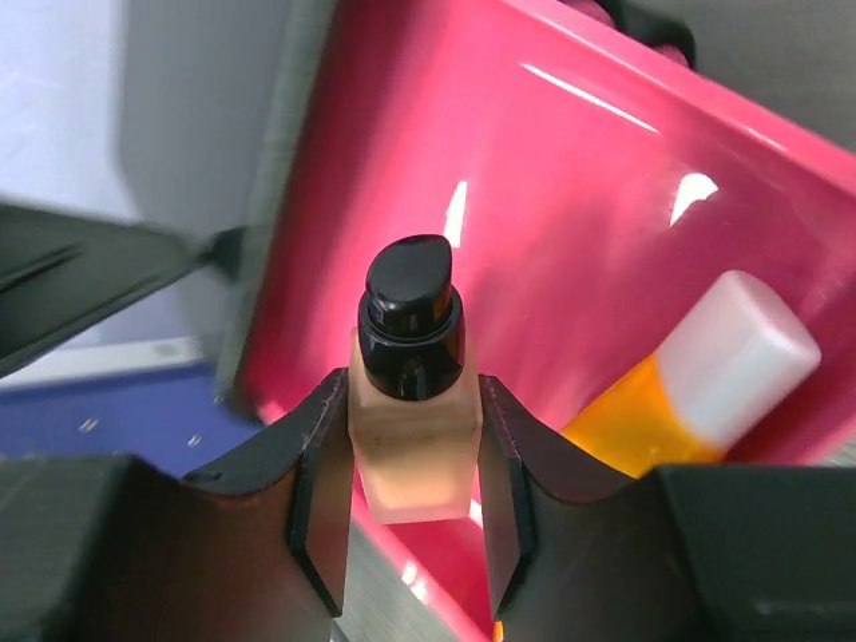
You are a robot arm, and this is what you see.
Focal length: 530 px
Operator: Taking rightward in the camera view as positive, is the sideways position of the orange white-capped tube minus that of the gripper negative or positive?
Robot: Positive.
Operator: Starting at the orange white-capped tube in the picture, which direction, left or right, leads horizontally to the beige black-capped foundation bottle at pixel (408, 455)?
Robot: Left.
